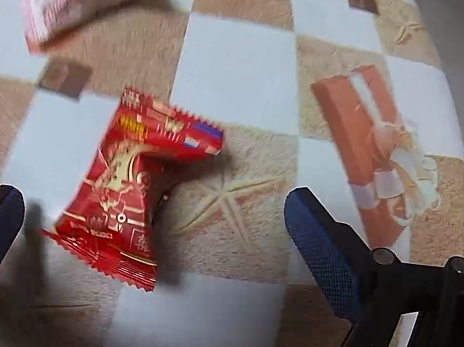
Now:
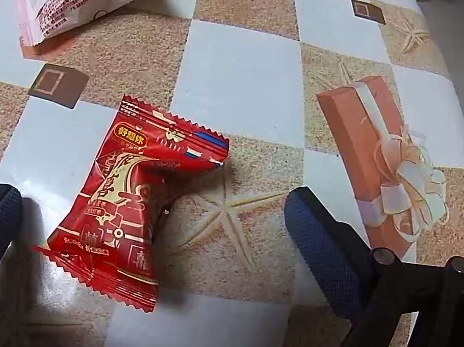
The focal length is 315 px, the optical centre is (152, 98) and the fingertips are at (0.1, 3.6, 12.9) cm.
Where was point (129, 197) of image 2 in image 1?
[131, 185]
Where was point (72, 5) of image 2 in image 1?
[74, 1]
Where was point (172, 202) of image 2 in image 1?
[172, 187]
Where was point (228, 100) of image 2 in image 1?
[225, 91]
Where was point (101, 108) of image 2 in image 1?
[104, 100]
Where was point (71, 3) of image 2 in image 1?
out of view
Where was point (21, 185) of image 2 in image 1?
[29, 175]
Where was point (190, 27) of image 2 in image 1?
[188, 21]
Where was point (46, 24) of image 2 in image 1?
[50, 20]
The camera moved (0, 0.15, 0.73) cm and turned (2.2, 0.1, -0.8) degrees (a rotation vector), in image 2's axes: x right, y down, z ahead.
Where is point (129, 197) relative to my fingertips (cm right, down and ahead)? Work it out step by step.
In image 1: (131, 185)
Lens distortion: small
Corrected for the turn = (131, 185) rotated by (-2.2, -0.1, 0.8) degrees = (129, 198)
Disparity in y = 198 - 197 = 1 px, too small to triangulate
Estimated depth ≈ 8.8 cm
Right of the camera = (x - centre x) × depth / focal length = (129 - 152) × 8.8 / 315 = -0.6 cm
Down from the camera = (y - centre y) × depth / focal length = (197 - 98) × 8.8 / 315 = 2.8 cm
Offset = (right, down, depth) - fingertips = (-0.6, 2.8, 8.8) - (0.1, 3.6, 12.9) = (-0.7, -0.8, -4.1) cm
Between the fingers? maybe
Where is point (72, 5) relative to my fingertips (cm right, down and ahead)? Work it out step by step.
In image 1: (74, 1)
Lens distortion: small
Corrected for the turn = (74, 1) rotated by (-2.2, -0.1, 0.8) degrees = (76, 13)
Disparity in y = 13 - 5 = 8 px, too small to triangulate
Estimated depth ≈ 14.7 cm
Right of the camera ≈ -4.0 cm
Down from the camera ≈ -4.6 cm
Offset = (right, down, depth) - fingertips = (-4.0, -4.6, 14.7) - (0.1, 3.6, 12.9) = (-4.1, -8.2, 1.8) cm
Between the fingers? no
